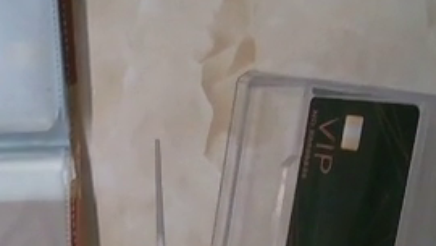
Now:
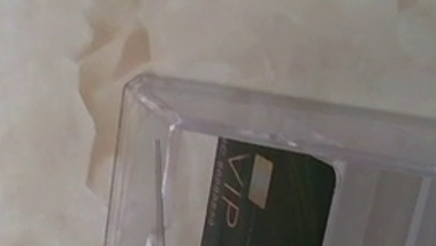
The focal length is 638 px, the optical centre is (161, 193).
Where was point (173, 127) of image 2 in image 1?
[273, 108]
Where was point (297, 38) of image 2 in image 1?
[360, 45]
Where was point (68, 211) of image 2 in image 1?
[189, 176]
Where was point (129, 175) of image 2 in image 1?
[238, 147]
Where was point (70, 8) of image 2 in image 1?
[197, 24]
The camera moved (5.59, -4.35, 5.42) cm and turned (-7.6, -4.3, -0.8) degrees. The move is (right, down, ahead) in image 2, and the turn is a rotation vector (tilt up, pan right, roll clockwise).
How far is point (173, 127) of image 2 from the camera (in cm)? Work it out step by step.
In image 1: (273, 108)
Lens distortion: small
With the camera's turn undone = (273, 108) rotated by (7.6, 4.3, 0.8) degrees = (329, 20)
Parallax in x = 329 - 173 = 156 px
Pixels from centre = 329 - 161 = 168 px
Depth = (focal length * move right - pixels from centre * move ahead) / parallax = (638 * 5.59 - 168 * 5.42) / 156 = (3566.42 - 910.56) / 156 = 2655.86 / 156 = 17.0 cm
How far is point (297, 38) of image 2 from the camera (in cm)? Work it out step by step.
In image 1: (360, 45)
Lens distortion: small
With the camera's turn undone = (360, 45) rotated by (7.6, 4.3, 0.8) degrees = (426, -50)
Parallax in x = 426 - 297 = 129 px
Pixels from centre = 426 - 161 = 265 px
Depth = (focal length * move right - pixels from centre * move ahead) / parallax = (638 * 5.59 - 265 * 5.42) / 129 = (3566.42 - 1436.3) / 129 = 2130.12 / 129 = 16.5 cm
